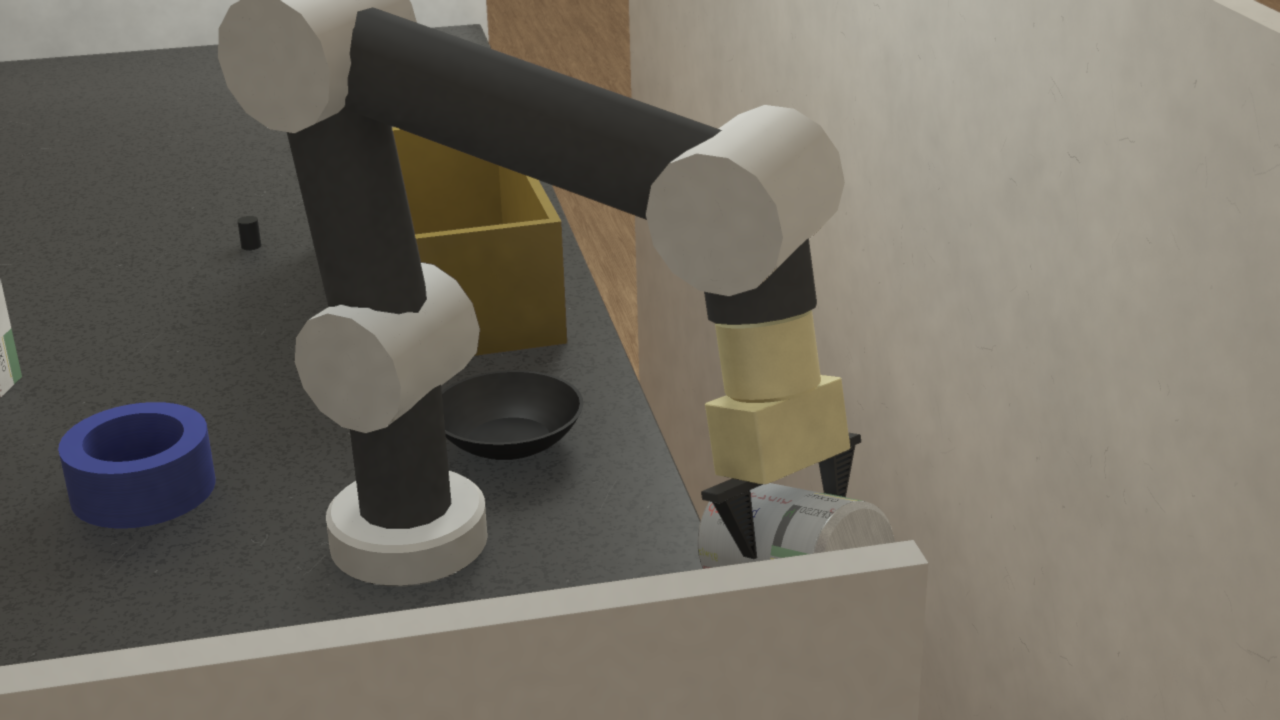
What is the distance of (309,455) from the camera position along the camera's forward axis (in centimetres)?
132.6

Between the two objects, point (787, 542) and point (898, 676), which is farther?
point (787, 542)

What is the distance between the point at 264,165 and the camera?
1.934m

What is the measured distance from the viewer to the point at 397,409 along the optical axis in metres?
1.086

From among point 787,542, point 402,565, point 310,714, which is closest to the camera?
point 310,714

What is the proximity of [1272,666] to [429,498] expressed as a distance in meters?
0.564

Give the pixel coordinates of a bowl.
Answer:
(509, 413)

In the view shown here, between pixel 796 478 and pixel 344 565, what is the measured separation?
784mm

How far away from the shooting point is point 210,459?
4.191 ft

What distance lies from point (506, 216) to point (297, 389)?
366 millimetres

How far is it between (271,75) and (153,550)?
0.392 m

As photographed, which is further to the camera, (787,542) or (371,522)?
(371,522)

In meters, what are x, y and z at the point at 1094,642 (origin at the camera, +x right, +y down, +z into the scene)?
(0.309, 0.192, 1.116)

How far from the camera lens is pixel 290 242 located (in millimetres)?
1723

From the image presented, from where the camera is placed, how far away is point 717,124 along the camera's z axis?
2029mm

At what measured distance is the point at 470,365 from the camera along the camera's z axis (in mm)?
1461

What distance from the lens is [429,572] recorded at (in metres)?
1.153

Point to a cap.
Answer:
(249,233)

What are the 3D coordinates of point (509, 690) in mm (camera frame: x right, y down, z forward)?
(-59, 150, 744)
